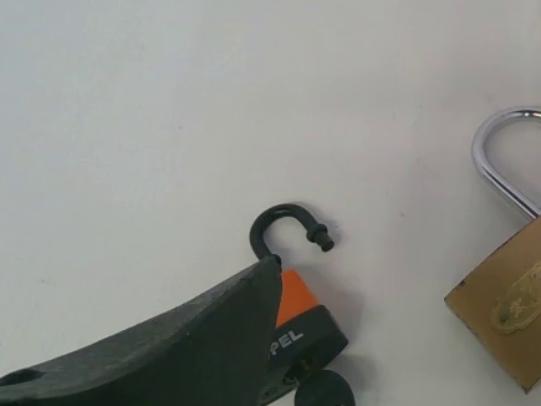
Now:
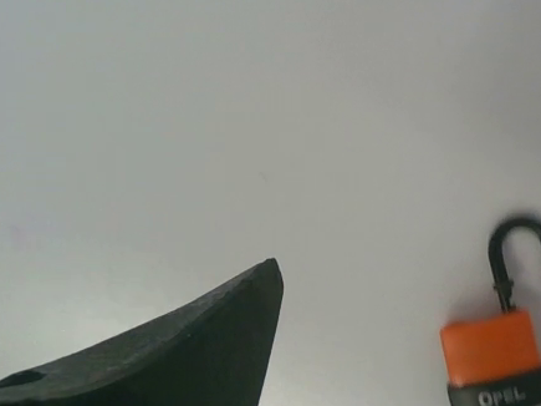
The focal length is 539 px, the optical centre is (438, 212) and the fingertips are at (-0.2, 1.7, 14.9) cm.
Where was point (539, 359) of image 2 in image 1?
[315, 304]
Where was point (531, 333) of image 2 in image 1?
[303, 285]
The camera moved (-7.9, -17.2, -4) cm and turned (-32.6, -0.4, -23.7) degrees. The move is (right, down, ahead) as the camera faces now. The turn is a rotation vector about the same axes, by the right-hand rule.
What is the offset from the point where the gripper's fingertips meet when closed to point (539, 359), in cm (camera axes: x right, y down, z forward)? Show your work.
Match in image 1: (315, 304)
Lens distortion: small
Without the rotation = (315, 304) rotated by (32.6, 0.4, 23.7) degrees = (346, -72)
Parallax in y = -72 − 359 = -431 px
Pixels from centre = -72 − 212 = -284 px
Depth = (focal length × move down − pixels from centre × move ahead) / parallax = (539 × (-17.2) − (-284) × (-4)) / (-431) = (-9270.8 − 1136) / (-431) = -10406.8 / (-431) = 24.1 cm
Right of the camera = (x − centre x) × depth / focal length = (539 − 438) × 24.1 / 539 = 4.5 cm
Down from the camera = (y − centre y) × depth / focal length = (359 − 212) × 24.1 / 539 = 6.6 cm
Offset = (right, down, depth) − fingertips = (4.5, 6.6, 24.1) − (-0.2, 1.7, 14.9) = (4.7, 4.9, 9.2) cm
Would the fingertips close on that exact spot? no
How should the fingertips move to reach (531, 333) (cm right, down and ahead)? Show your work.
Match in image 1: (303, 285)
Lens distortion: small
Without the rotation = (303, 285) rotated by (32.6, 0.4, 23.7) degrees = (340, -100)
Parallax in y = -100 − 333 = -433 px
Pixels from centre = -100 − 212 = -312 px
Depth = (focal length × move down − pixels from centre × move ahead) / parallax = (539 × (-17.2) − (-312) × (-4)) / (-433) = (-9270.8 − 1248) / (-433) = -10518.8 / (-433) = 24.3 cm
Right of the camera = (x − centre x) × depth / focal length = (531 − 438) × 24.3 / 539 = 4.2 cm
Down from the camera = (y − centre y) × depth / focal length = (333 − 212) × 24.3 / 539 = 5.5 cm
Offset = (right, down, depth) − fingertips = (4.2, 5.5, 24.3) − (-0.2, 1.7, 14.9) = (4.4, 3.8, 9.4) cm
Would the fingertips close on that exact spot? no
